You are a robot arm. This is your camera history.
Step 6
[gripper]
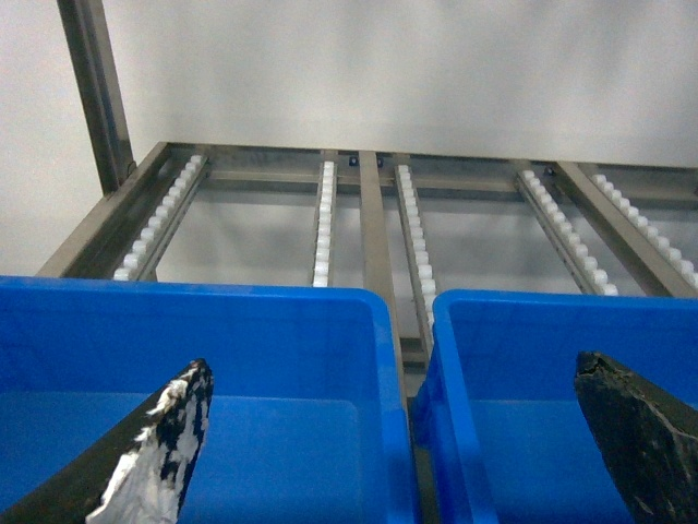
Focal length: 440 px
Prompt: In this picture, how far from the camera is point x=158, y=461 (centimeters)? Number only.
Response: 7.6

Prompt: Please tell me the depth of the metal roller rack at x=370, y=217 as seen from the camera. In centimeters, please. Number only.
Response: 79.2

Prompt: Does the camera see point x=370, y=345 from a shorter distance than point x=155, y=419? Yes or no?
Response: no

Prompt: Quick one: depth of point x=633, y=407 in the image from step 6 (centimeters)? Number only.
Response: 8.1

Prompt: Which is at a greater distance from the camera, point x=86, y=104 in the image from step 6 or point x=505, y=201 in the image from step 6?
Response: point x=505, y=201 in the image from step 6

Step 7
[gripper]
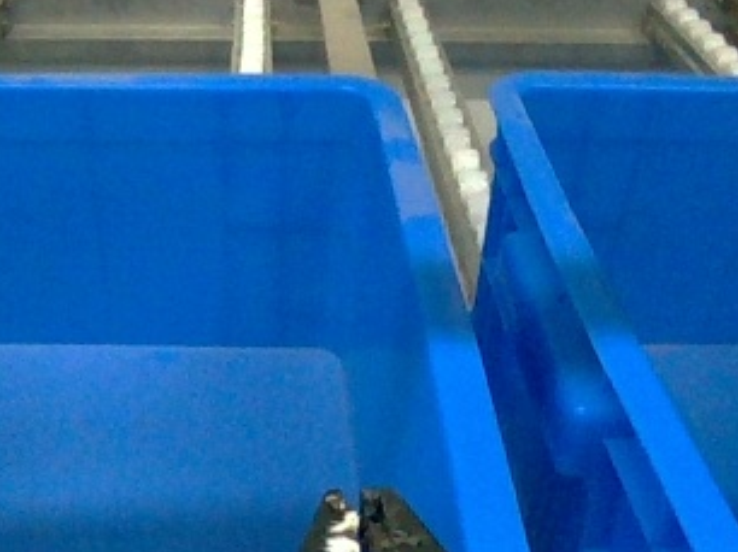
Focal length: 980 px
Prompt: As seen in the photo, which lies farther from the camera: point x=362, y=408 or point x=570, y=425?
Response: point x=362, y=408

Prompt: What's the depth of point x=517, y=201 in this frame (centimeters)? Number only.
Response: 39.9

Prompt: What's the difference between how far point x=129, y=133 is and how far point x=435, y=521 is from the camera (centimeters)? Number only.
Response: 17.2

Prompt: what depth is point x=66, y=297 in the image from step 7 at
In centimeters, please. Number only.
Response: 49.3

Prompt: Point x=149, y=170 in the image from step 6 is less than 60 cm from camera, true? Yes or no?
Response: no

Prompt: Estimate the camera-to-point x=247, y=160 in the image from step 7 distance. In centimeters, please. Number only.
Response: 46.0

